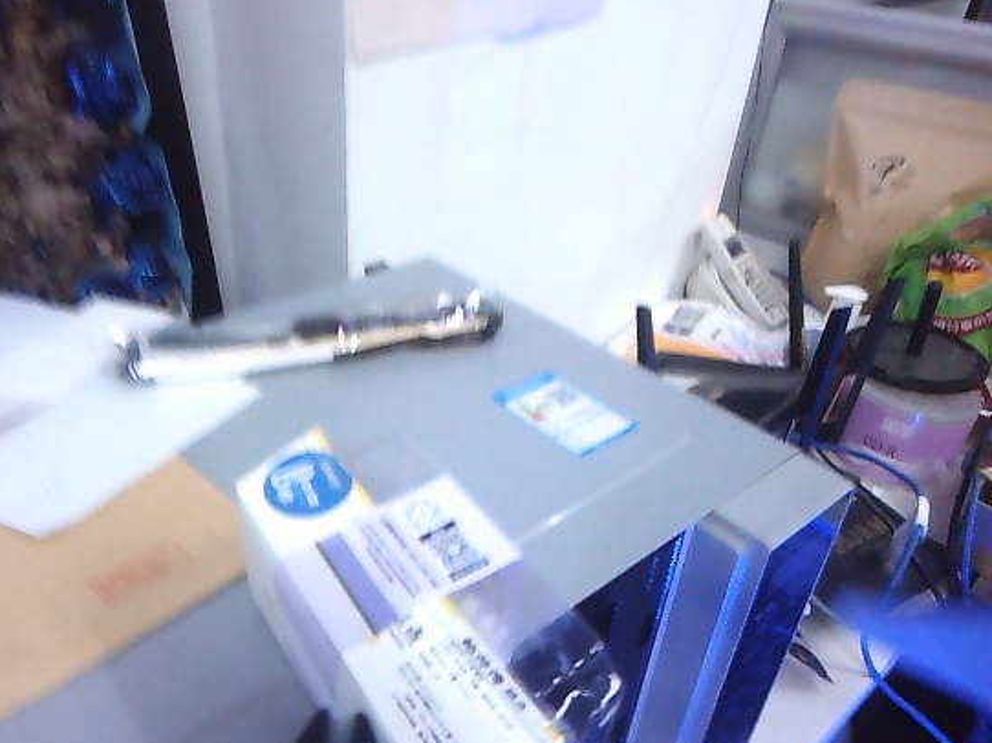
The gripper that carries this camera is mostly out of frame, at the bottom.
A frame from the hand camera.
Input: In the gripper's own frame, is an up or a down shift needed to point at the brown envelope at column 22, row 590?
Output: down
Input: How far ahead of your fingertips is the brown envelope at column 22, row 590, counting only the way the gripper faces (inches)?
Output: approx. 6.8 inches
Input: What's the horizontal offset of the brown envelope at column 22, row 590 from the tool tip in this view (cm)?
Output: left 14.3 centimeters
